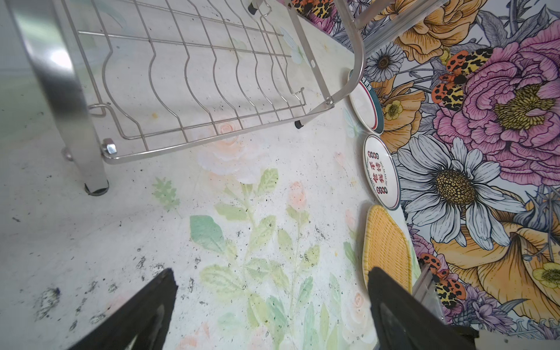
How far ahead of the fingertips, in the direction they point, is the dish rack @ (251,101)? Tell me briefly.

27.1 cm.

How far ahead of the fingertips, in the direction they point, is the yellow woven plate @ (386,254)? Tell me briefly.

25.1 cm.

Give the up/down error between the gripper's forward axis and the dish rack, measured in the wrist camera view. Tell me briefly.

3.6 cm up in the tool frame.

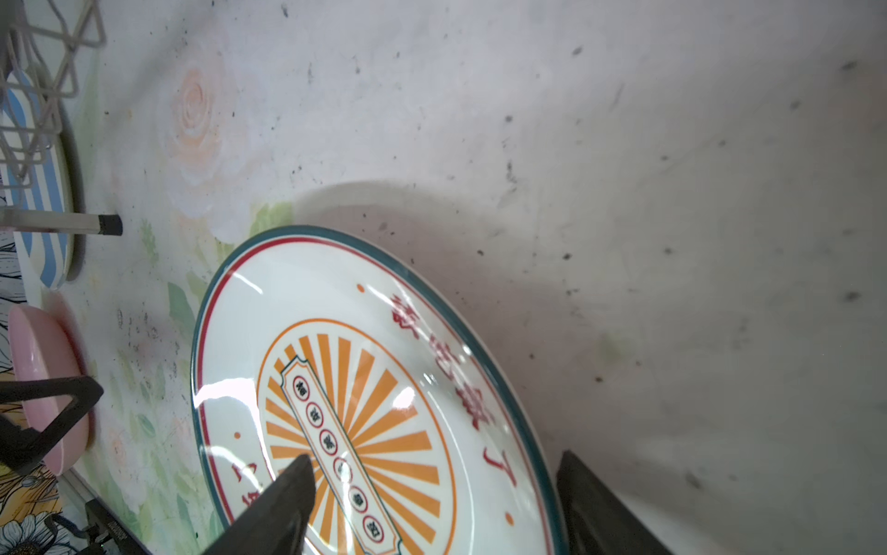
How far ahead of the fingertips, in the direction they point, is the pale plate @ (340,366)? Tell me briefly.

4.6 cm.

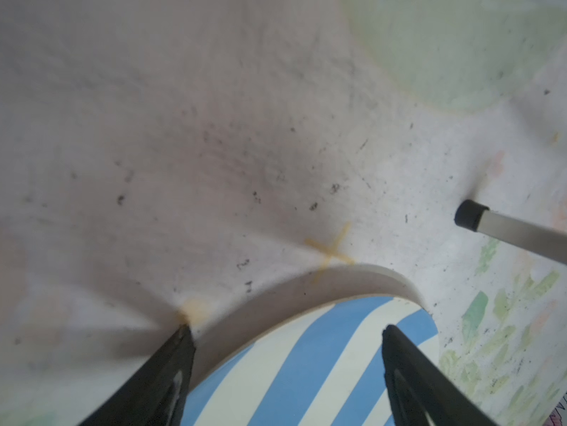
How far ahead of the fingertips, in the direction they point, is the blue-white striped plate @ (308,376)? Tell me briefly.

1.4 cm.

